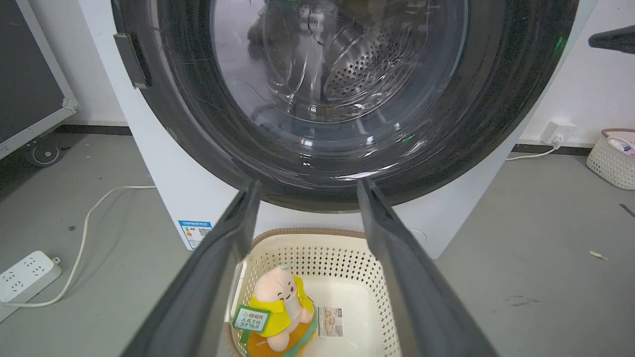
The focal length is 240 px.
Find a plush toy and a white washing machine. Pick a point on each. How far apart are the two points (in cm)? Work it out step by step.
Plush toy: at (279, 296), depth: about 38.9 cm
White washing machine: at (340, 72), depth: about 35.7 cm
Offset in the image plane: about 36.3 cm
Depth offset = 38.9 - 35.7 = 3.2 cm
Distance = sqrt(offset in the image plane^2 + depth offset^2) = sqrt(36.3^2 + 3.2^2) = 36.4 cm
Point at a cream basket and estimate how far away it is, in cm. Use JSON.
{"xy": [336, 266], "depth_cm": 53.2}
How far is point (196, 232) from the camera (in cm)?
52.3
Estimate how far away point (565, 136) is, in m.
0.917
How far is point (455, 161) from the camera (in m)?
0.332
